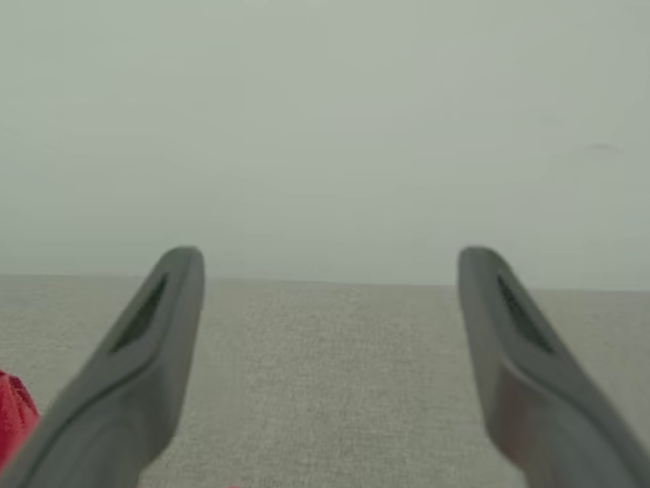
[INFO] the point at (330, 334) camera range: 43.2 centimetres
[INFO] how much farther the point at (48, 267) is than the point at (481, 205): 11.1 centimetres
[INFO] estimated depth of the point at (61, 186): 71.2 centimetres
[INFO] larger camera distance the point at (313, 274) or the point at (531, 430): The point at (313, 274)
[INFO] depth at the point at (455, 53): 59.2 centimetres
